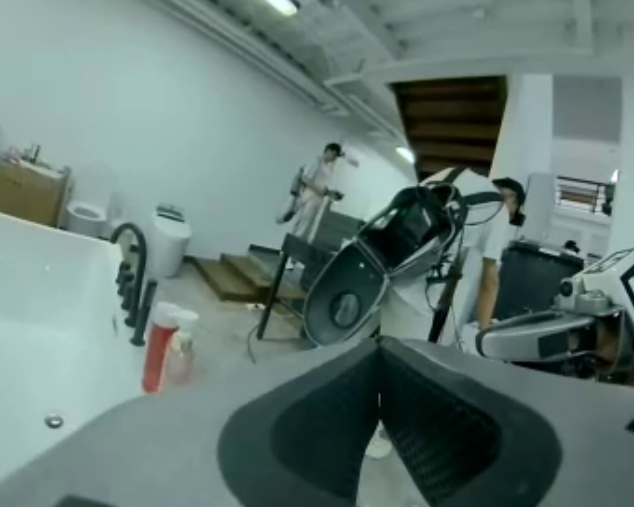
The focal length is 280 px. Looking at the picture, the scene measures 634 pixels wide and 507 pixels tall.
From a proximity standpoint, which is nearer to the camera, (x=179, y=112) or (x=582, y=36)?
(x=582, y=36)

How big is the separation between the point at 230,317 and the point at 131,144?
2025mm

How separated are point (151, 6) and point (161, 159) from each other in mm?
1654

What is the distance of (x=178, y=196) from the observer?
311.8 cm

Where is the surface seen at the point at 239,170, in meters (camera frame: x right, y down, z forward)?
(-0.995, -1.015, 3.458)

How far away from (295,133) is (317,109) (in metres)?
0.53

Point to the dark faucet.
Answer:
[131,276]

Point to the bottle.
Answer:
(159,355)

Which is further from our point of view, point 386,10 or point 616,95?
point 616,95

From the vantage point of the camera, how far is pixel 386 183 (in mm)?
5185

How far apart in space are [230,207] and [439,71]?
9.357ft

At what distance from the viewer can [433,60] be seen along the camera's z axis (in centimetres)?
191.4

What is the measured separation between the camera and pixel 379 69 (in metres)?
2.40

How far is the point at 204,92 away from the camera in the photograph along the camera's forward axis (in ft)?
9.35

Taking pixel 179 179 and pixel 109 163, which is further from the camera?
pixel 179 179

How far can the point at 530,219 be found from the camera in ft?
7.69

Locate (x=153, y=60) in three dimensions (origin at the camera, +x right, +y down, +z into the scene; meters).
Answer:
(-1.799, -1.908, 2.402)

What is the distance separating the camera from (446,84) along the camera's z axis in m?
2.26

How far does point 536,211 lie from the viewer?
2.33 meters
